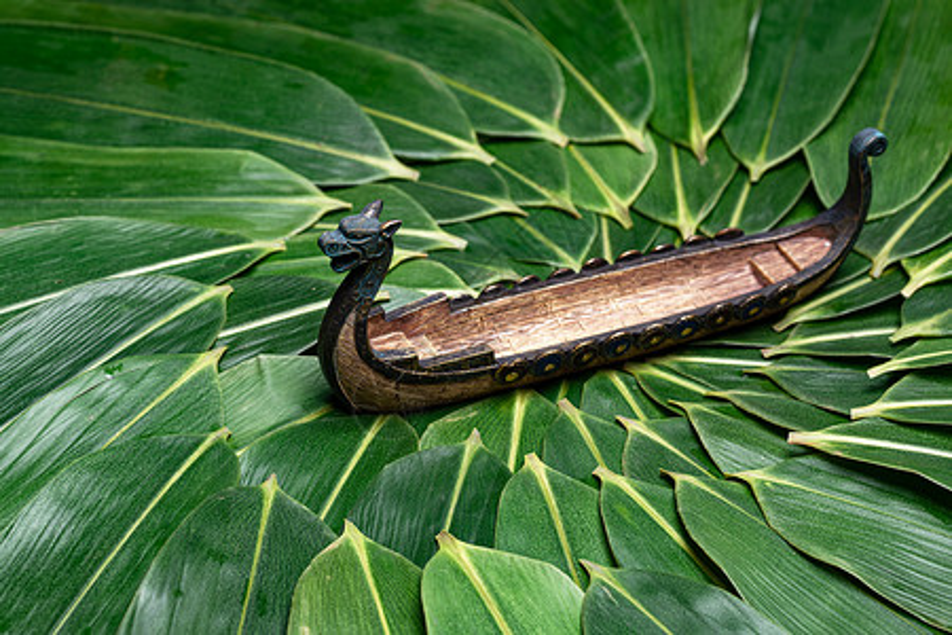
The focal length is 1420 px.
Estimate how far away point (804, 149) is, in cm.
65.6
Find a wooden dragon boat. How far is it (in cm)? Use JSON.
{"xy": [568, 303], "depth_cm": 59.0}
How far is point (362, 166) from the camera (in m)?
0.630
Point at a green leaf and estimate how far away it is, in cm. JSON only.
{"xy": [328, 460], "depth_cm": 50.7}
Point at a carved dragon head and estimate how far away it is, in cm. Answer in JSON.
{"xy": [358, 238], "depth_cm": 49.1}
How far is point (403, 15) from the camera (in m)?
0.697
